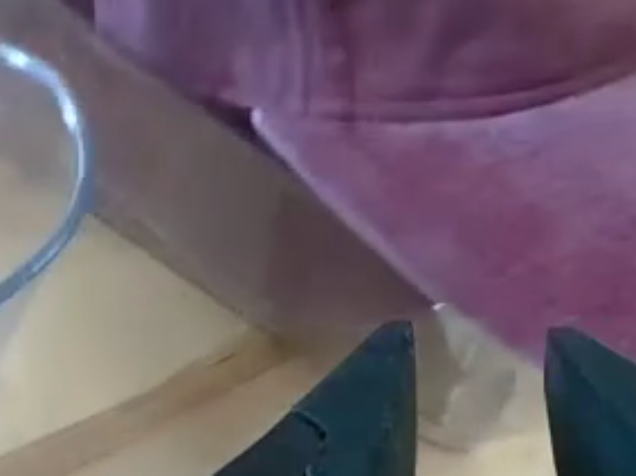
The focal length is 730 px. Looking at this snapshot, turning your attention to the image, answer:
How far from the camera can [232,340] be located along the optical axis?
0.819 ft

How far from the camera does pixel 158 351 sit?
0.239m

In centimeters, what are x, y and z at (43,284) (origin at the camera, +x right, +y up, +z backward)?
(-8.3, -1.4, -23.7)

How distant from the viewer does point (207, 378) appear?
24.1cm

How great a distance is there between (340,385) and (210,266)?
16.2cm

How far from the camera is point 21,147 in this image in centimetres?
25.6

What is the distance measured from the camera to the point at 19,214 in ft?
0.806

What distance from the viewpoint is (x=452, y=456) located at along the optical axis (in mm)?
259

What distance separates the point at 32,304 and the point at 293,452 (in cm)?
18.5

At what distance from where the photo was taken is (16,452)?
21.2cm

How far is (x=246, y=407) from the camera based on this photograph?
9.49 inches

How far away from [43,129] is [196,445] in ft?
0.388

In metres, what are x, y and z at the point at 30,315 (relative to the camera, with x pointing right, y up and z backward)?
(-0.085, -0.023, -0.231)

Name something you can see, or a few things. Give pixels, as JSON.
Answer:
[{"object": "cap", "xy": [464, 66]}]
